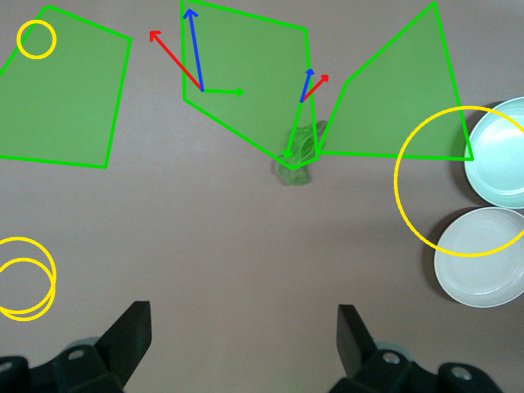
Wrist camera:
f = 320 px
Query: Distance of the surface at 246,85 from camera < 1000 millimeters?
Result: yes
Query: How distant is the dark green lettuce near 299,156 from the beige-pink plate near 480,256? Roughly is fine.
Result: The 3D distance between the beige-pink plate near 480,256 and the dark green lettuce near 299,156 comes to 405 millimeters.
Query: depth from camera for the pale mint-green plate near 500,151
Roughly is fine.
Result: The camera sees the pale mint-green plate near 500,151 at a depth of 576 millimeters.
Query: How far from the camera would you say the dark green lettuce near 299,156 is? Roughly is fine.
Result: In this image, the depth of the dark green lettuce near 299,156 is roughly 566 millimeters.
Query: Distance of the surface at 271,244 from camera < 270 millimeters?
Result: no
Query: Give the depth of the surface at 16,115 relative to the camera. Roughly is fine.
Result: The range from the camera to the surface at 16,115 is 600 millimeters.
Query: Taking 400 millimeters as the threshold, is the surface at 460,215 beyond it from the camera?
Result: yes
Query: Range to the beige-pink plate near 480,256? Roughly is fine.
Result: The beige-pink plate near 480,256 lies at roughly 610 millimeters from the camera.
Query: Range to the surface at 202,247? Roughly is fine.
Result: The distance between the lens and the surface at 202,247 is 631 millimeters.
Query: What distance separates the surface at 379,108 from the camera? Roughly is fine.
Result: Seen from the camera, the surface at 379,108 lies at a depth of 581 millimeters.
